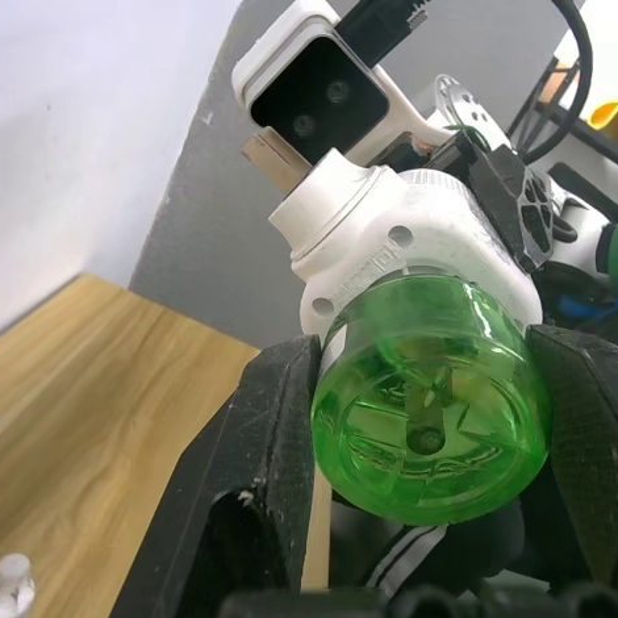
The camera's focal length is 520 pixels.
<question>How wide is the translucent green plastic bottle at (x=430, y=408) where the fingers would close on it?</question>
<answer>0.042 m</answer>
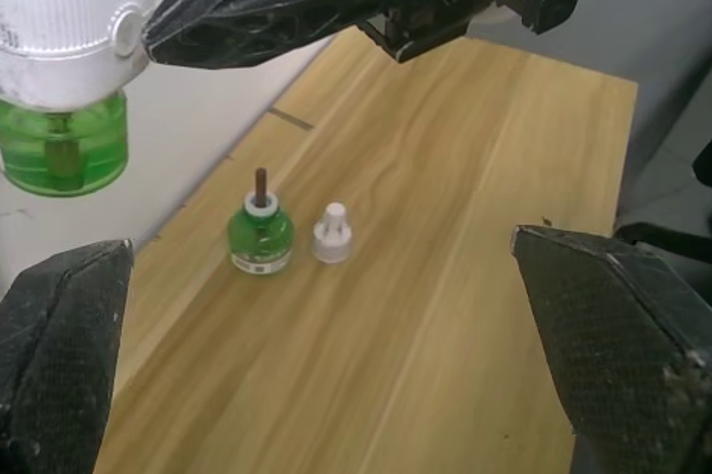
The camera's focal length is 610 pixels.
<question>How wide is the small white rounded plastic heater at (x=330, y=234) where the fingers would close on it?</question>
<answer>0.025 m</answer>
